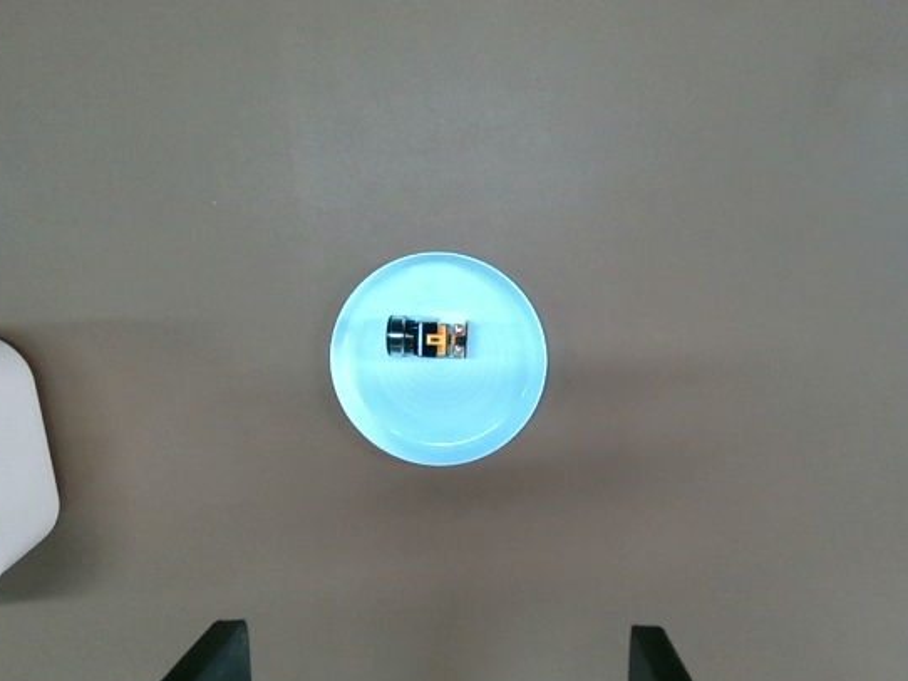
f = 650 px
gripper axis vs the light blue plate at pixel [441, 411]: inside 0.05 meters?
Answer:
Yes.
